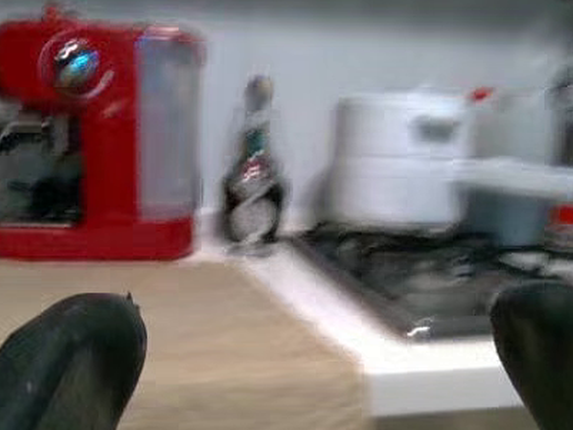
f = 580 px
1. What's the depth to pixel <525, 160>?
Estimated at 817 mm.
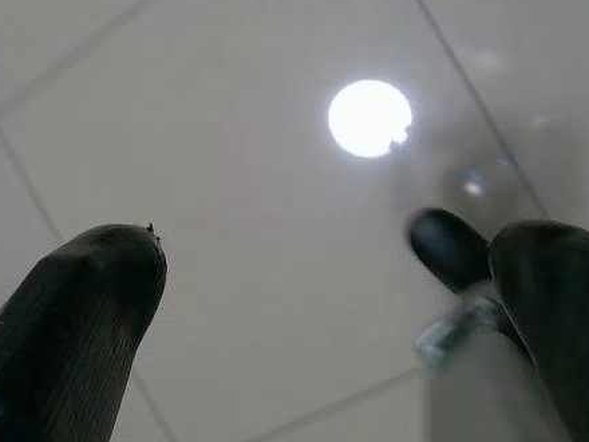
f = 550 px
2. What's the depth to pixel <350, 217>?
Estimated at 674 mm.
